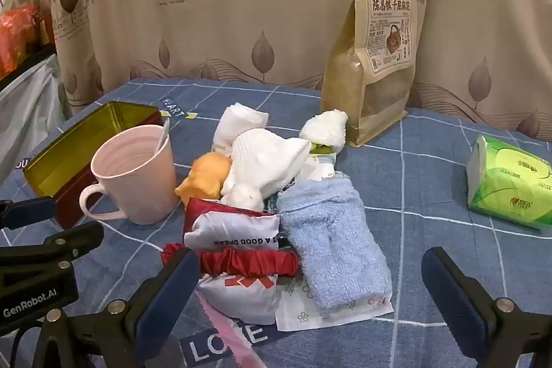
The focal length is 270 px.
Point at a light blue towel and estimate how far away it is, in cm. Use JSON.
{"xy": [323, 214], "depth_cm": 20.9}
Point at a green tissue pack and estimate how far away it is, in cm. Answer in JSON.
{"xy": [511, 184], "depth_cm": 24.1}
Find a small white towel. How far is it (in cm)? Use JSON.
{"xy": [265, 160], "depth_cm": 24.9}
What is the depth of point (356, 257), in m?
0.186
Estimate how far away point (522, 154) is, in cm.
26.7
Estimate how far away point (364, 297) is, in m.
0.169
